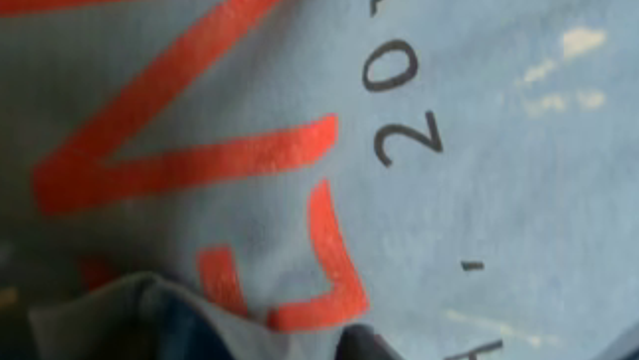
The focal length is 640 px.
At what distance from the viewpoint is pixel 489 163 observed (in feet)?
0.46

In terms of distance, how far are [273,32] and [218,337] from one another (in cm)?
5.6

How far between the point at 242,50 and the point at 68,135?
0.04m

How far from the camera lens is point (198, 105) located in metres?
0.12

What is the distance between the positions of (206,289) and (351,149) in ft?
0.13

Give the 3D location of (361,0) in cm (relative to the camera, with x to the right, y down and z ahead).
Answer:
(0.8, -3.4, 12.0)

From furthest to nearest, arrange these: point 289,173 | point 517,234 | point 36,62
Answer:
point 517,234 → point 289,173 → point 36,62

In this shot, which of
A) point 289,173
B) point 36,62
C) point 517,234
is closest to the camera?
point 36,62

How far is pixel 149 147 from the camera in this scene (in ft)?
0.38

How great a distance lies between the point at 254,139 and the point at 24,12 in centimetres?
4.6

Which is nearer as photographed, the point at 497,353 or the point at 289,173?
the point at 289,173

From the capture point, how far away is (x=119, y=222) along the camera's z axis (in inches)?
4.61

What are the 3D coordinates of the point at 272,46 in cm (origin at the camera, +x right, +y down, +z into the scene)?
(-0.9, -2.5, 11.7)

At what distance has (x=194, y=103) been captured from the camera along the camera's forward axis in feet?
0.38

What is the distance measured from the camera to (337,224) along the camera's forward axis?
132 mm

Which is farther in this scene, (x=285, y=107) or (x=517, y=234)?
(x=517, y=234)

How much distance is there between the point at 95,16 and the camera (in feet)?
0.35

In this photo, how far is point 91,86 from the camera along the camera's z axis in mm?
109

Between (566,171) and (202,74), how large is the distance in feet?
0.27

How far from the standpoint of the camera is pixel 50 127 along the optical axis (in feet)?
0.36

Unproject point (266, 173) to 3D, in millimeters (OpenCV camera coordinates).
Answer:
(-11, -1, 123)

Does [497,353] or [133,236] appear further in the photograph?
[497,353]

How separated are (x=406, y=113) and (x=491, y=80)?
2.0 cm
